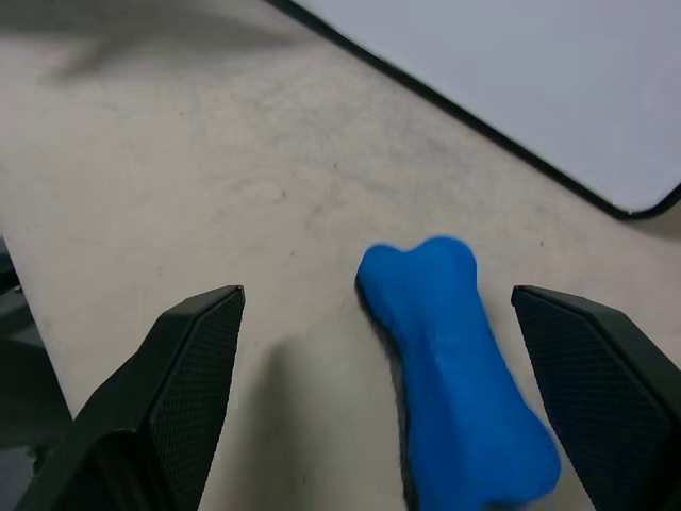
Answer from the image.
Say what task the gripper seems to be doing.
It seems to be about to pick up, or to have just put down, the blue object on the table.

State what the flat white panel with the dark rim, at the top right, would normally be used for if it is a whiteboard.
A whiteboard is normally used for writing or drawing with dry-erase markers that can be wiped off.

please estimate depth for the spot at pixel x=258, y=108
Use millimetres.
190

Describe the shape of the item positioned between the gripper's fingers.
It is elongated, with a two-lobed, bone-like end and a narrower middle.

